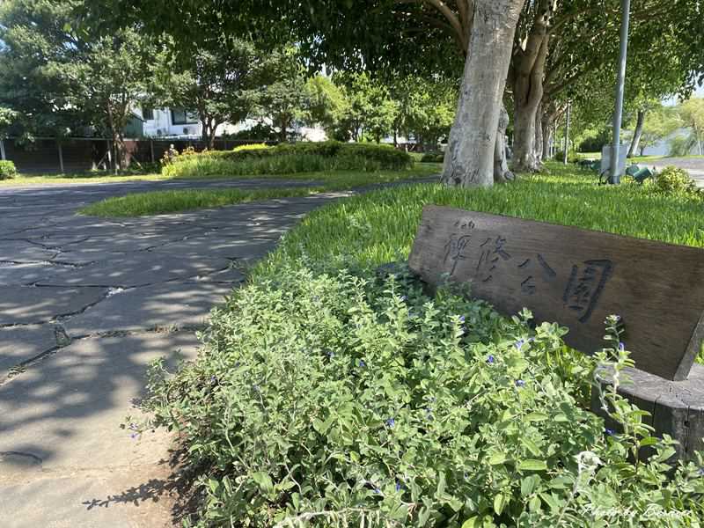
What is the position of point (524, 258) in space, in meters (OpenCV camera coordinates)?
(0.86, -0.03, 2.46)

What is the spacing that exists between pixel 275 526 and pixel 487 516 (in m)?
0.57

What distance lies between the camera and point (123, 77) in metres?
26.7

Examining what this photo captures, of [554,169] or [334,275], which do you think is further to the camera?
[554,169]

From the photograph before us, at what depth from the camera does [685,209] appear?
19.8 feet

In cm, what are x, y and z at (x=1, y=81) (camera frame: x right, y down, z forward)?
(-1951, -1016, 2733)

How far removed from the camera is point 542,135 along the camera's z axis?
29.3 meters

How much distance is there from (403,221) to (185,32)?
6.49 metres

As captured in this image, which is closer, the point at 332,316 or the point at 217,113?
the point at 332,316

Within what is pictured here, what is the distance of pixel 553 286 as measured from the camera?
2.25 m

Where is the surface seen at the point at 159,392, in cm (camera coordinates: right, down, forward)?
(-90, 60, 229)

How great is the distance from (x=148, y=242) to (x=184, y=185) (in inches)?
373

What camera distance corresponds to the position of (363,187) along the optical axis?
1388 centimetres

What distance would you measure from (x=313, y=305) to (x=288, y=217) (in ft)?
20.5

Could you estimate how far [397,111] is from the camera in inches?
1651

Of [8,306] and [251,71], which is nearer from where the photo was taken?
[8,306]

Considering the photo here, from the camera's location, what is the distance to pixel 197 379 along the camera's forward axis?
8.23 ft

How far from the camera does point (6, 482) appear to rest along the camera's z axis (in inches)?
80.7

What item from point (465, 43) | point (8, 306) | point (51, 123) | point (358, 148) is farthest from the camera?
point (51, 123)

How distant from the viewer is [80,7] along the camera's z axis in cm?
764

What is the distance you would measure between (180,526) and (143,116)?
47035mm

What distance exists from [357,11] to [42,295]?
8.37m

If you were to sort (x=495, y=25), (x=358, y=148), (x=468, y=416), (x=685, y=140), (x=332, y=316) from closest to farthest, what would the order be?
(x=468, y=416), (x=332, y=316), (x=495, y=25), (x=358, y=148), (x=685, y=140)
